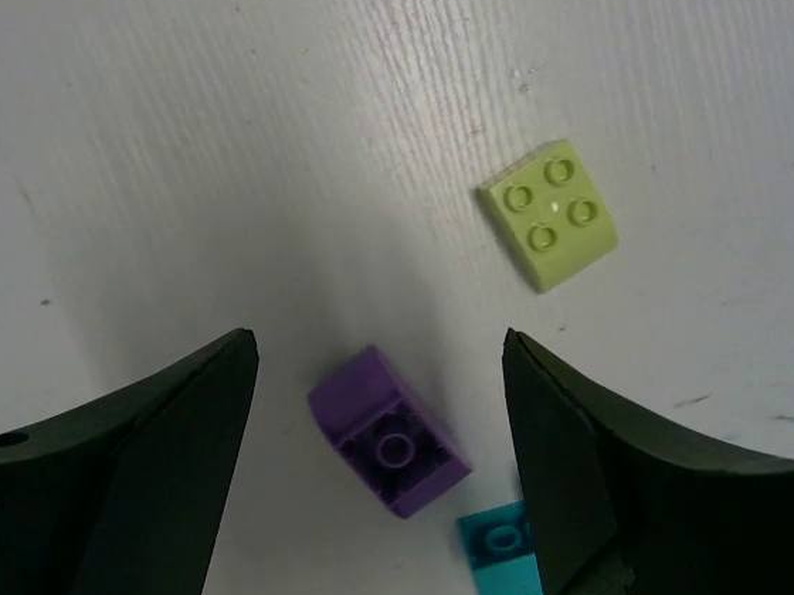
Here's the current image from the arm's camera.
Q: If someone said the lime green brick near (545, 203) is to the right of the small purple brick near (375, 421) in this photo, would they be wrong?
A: No
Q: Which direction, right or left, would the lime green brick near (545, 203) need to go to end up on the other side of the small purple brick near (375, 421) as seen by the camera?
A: Left
